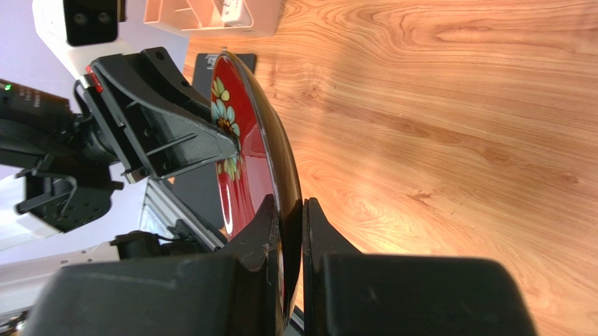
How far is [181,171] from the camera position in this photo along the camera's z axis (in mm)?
238

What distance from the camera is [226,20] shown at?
450 millimetres

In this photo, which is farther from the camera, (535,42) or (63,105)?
(63,105)

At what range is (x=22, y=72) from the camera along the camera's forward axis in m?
0.59

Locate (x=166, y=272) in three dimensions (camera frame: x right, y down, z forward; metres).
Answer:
(-0.014, 0.012, 0.034)

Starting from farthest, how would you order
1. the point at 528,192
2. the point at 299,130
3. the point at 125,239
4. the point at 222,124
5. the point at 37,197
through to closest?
the point at 125,239 → the point at 299,130 → the point at 37,197 → the point at 528,192 → the point at 222,124

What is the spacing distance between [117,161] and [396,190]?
0.28 m

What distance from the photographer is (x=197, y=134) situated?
221mm

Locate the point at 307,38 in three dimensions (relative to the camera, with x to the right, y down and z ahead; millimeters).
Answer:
(17, -176, 413)

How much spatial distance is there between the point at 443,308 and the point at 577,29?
0.966ft

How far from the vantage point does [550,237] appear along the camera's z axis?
0.23m

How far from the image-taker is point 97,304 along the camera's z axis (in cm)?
3.2

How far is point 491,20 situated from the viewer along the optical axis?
0.26 m

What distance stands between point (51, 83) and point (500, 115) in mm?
782

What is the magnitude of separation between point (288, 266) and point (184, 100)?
18.1 cm

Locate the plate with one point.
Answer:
[247, 164]

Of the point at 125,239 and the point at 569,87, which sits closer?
the point at 569,87

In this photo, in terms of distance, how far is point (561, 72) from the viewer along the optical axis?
22.5cm
